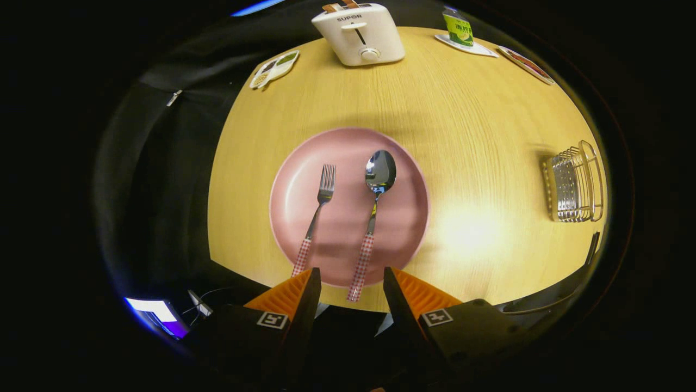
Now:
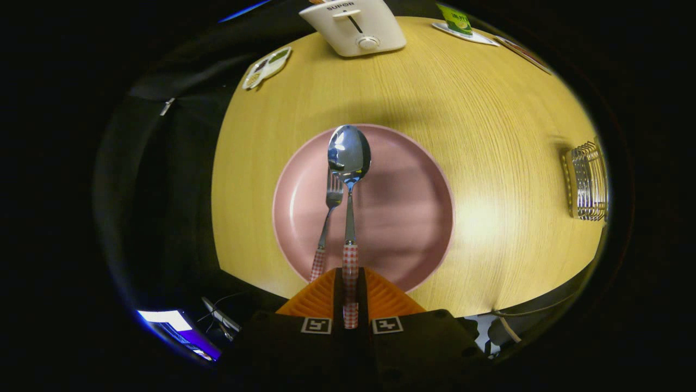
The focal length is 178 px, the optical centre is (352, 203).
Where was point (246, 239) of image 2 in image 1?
[240, 231]
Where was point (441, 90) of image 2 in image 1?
[431, 101]
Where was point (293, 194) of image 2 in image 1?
[289, 189]
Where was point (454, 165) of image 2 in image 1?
[434, 170]
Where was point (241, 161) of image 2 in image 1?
[242, 157]
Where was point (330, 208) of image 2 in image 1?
[321, 203]
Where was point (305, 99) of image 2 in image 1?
[307, 103]
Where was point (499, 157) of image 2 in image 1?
[478, 163]
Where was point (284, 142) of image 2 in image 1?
[284, 142]
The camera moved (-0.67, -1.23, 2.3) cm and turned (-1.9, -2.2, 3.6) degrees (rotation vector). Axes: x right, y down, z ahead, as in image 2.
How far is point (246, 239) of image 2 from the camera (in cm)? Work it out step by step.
Match in image 1: (240, 231)
Lens distortion: too large to triangulate
Estimated depth ≈ 29.2 cm
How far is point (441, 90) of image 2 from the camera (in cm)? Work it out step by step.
Match in image 1: (431, 101)
Lens distortion: too large to triangulate
Estimated depth ≈ 16.1 cm
